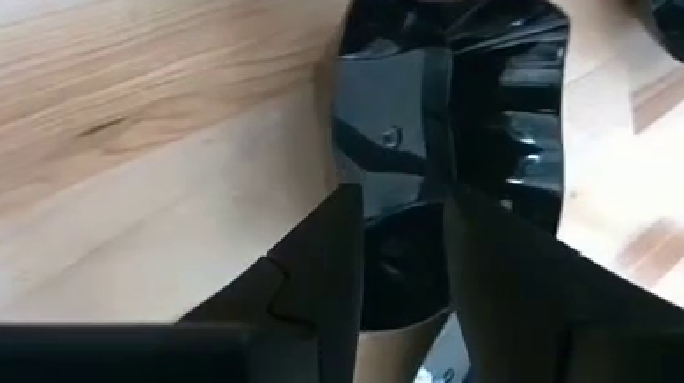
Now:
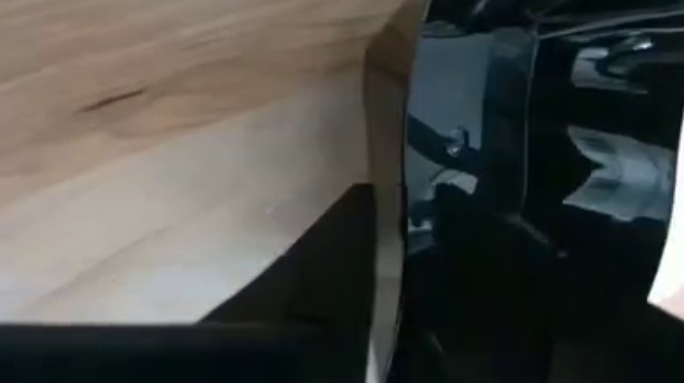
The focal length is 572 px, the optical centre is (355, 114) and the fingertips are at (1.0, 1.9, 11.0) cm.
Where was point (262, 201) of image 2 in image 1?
[222, 195]
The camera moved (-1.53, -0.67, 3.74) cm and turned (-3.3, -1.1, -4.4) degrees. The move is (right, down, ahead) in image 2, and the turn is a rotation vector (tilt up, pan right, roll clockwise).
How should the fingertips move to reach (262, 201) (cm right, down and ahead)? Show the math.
Same point in image 1: (222, 195)
Lens distortion: small
With the camera's turn undone = (222, 195) rotated by (3.3, 1.1, 4.4) degrees = (230, 151)
Shift in y = 151 - 201 = -50 px
Pixels from centre = 151 - 114 = 37 px
Depth = (focal length * move down - pixels from centre * move ahead) / shift = (572 * (-0.67) - 37 * 3.74) / (-50) = (-383.24 - 138.38) / (-50) = -521.62 / (-50) = 10.4 cm
Right of the camera = (x - centre x) * depth / focal length = (262 - 355) * 10.4 / 572 = -1.7 cm
Down from the camera = (y - centre y) * depth / focal length = (201 - 114) * 10.4 / 572 = 1.6 cm
Offset = (right, down, depth) - fingertips = (-1.7, 1.6, 10.4) - (1.0, 1.9, 11.0) = (-2.7, -0.3, -0.6) cm
Would the fingertips close on that exact spot? maybe
